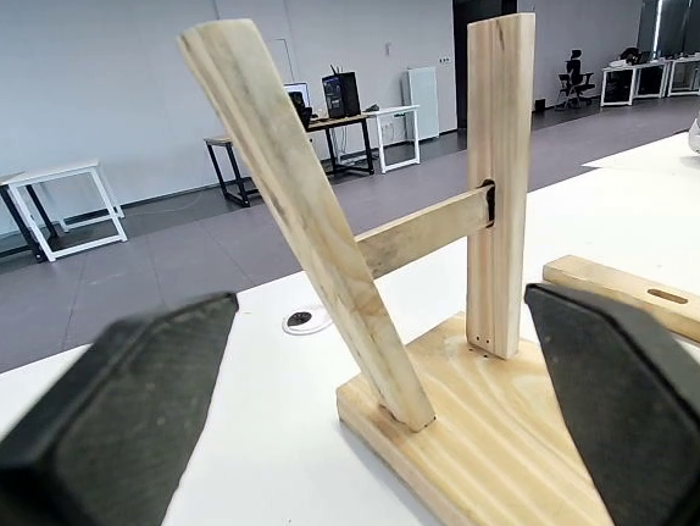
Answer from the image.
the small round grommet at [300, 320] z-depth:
0.392 m
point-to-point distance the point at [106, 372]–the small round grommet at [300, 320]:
0.341 m
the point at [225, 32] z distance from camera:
0.124 m
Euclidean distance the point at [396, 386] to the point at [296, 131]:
0.132 m
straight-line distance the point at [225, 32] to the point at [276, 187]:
0.050 m
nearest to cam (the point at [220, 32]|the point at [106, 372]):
the point at [106, 372]
